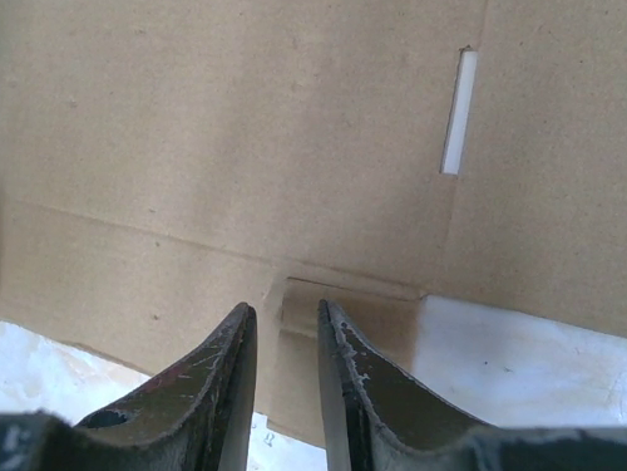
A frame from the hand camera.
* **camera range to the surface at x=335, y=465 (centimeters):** 11.7
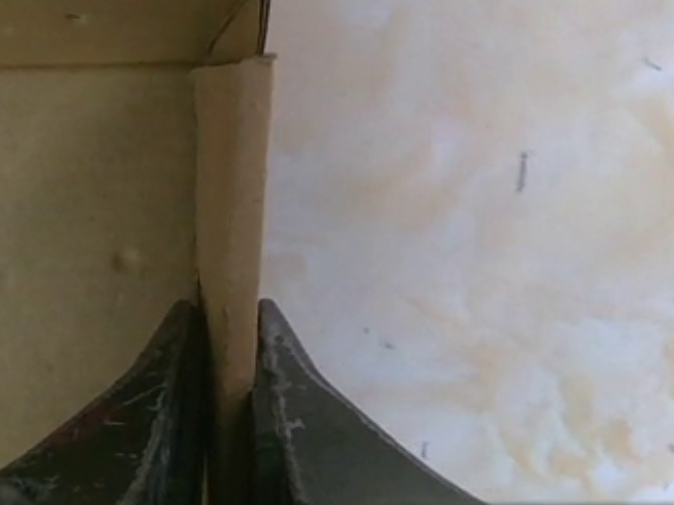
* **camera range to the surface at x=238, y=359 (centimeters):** 11.8
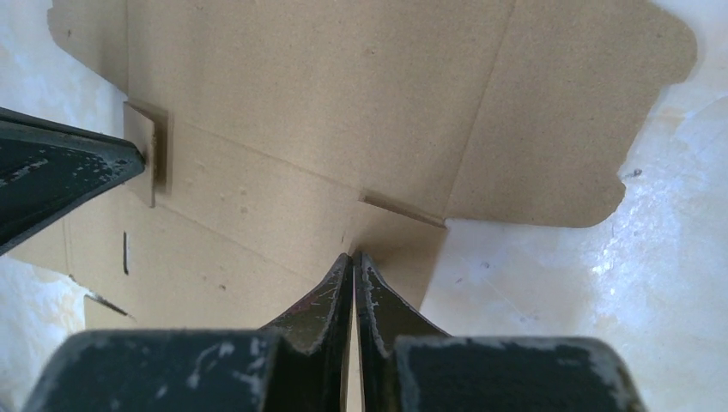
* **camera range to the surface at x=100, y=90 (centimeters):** 19.7
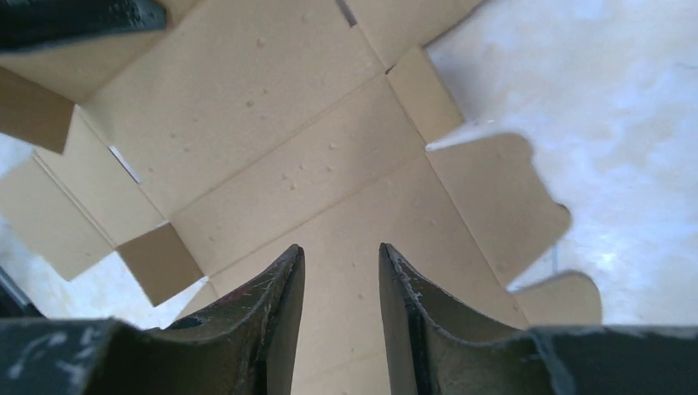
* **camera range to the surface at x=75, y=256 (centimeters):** 28.4
